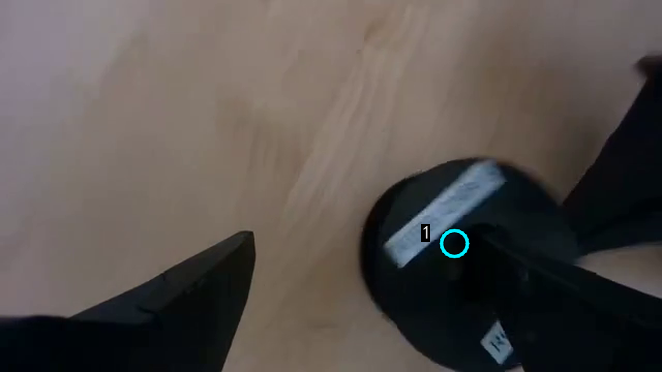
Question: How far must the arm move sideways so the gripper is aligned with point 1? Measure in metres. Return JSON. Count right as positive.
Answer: {"right_m": 0.028}

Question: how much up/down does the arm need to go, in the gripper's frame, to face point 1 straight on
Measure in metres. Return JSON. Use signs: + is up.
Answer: {"up_m": 0.004}

